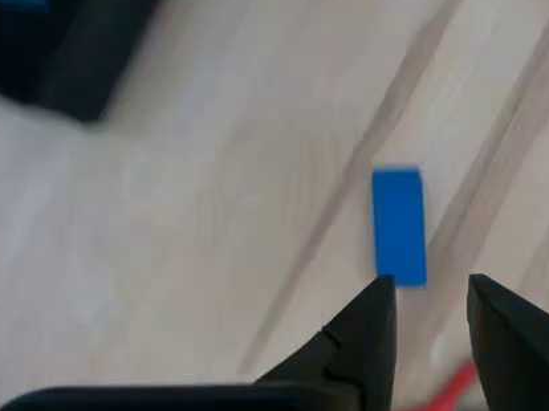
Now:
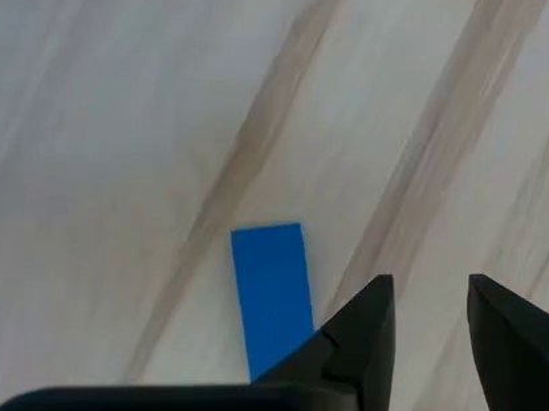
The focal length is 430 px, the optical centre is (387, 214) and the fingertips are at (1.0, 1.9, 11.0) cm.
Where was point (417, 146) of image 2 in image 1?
[502, 122]
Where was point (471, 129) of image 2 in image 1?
[544, 112]
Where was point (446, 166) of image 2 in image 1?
[524, 139]
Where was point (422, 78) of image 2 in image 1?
[508, 70]
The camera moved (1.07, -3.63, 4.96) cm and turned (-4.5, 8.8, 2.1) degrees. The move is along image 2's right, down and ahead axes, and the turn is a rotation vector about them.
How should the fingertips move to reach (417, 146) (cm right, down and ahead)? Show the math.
Match in image 1: (502, 122)
Lens distortion: small
Corrected for the turn = (502, 122) rotated by (4.5, -8.8, -2.1) degrees = (431, 86)
Shift in y = 86 − 146 = -60 px
Pixels from centre = 86 − 214 = -128 px
Depth = (focal length × move down − pixels from centre × move ahead) ÷ shift = (430 × (-3.63) − (-128) × 4.96) ÷ (-60) = (-1560.9 − (-634.88)) ÷ (-60) = -926.02 ÷ (-60) = 15.4 cm
Right of the camera = (x − centre x) × depth ÷ focal length = (417 − 387) × 15.4 ÷ 430 = 1.1 cm
Down from the camera = (y − centre y) × depth ÷ focal length = (146 − 214) × 15.4 ÷ 430 = -2.4 cm
Offset = (right, down, depth) − fingertips = (1.1, -2.4, 15.4) − (1.0, 1.9, 11.0) = (0.1, -4.3, 4.4) cm
Between the fingers? no
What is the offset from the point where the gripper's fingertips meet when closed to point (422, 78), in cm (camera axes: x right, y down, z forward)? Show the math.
Match in image 1: (508, 70)
Lens distortion: small
Corrected for the turn = (508, 70) rotated by (4.5, -8.8, -2.1) degrees = (436, 33)
Shift in y = 33 − 78 = -45 px
Pixels from centre = 33 − 214 = -181 px
Depth = (focal length × move down − pixels from centre × move ahead) ÷ shift = (430 × (-3.63) − (-181) × 4.96) ÷ (-45) = (-1560.9 − (-897.76)) ÷ (-45) = -663.14 ÷ (-45) = 14.7 cm
Right of the camera = (x − centre x) × depth ÷ focal length = (422 − 387) × 14.7 ÷ 430 = 1.2 cm
Down from the camera = (y − centre y) × depth ÷ focal length = (78 − 214) × 14.7 ÷ 430 = -4.6 cm
Offset = (right, down, depth) − fingertips = (1.2, -4.6, 14.7) − (1.0, 1.9, 11.0) = (0.2, -6.5, 3.7) cm
Between the fingers? no
